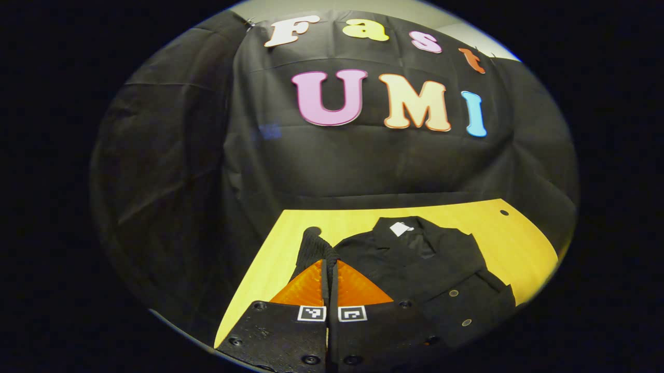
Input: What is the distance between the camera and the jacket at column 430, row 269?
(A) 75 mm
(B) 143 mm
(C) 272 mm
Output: C
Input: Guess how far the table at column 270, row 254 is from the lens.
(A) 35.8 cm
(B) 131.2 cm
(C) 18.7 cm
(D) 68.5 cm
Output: A
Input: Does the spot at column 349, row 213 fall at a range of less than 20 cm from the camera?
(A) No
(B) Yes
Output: A
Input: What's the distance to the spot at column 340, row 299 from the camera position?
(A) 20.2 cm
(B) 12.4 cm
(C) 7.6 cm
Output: C
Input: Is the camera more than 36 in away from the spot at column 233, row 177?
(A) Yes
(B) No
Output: B
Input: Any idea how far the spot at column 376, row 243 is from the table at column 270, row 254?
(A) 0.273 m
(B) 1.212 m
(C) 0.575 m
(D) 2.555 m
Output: A
